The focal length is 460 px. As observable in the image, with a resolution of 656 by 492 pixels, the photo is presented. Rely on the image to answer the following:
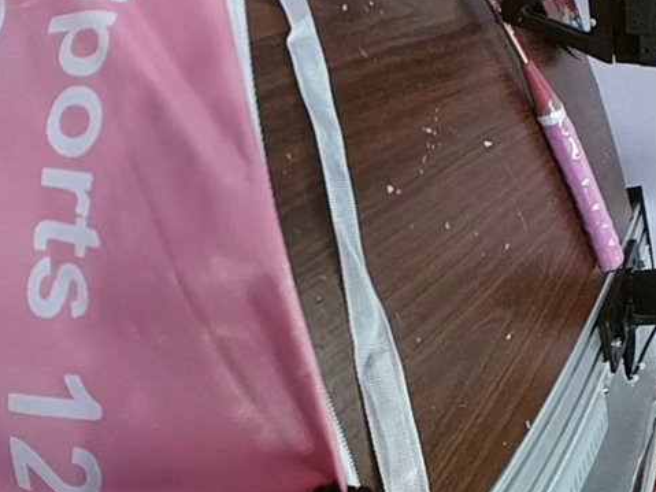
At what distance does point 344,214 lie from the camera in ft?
0.60

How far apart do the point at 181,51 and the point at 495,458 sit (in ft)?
0.85

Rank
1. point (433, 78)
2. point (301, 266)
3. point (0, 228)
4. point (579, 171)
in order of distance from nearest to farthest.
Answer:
point (0, 228) < point (301, 266) < point (433, 78) < point (579, 171)

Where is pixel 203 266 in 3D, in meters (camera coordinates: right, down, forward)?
(-0.037, 0.006, 0.134)

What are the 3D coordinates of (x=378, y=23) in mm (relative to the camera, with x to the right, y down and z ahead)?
(25, -112, 214)

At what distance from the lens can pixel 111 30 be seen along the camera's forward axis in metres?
0.12

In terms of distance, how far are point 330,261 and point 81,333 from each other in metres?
0.10

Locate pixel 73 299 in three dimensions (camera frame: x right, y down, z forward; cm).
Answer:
(-6.8, 1.4, 11.1)

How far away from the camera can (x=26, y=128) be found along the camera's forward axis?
0.10 metres

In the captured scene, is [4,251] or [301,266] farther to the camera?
[301,266]

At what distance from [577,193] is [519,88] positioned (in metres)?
0.11

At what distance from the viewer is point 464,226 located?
0.787 feet

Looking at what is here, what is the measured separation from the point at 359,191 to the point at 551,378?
218mm

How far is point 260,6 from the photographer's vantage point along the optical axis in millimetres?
168

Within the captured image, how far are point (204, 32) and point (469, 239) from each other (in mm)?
168

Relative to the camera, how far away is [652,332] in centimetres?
49.5

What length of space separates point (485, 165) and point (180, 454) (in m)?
0.23

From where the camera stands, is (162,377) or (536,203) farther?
(536,203)

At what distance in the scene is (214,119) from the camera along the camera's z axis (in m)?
0.14

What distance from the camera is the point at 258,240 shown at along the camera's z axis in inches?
5.62

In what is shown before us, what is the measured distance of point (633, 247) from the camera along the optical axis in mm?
474

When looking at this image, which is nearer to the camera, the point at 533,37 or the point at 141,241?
the point at 141,241

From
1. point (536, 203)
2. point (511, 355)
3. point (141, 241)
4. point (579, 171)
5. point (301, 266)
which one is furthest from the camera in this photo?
point (579, 171)
